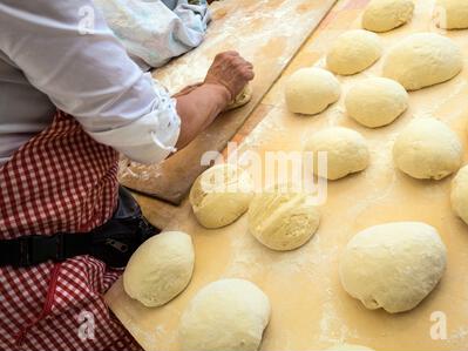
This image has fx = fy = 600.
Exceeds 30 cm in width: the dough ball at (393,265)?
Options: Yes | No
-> No
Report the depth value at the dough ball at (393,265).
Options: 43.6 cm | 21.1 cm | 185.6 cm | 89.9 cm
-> 89.9 cm
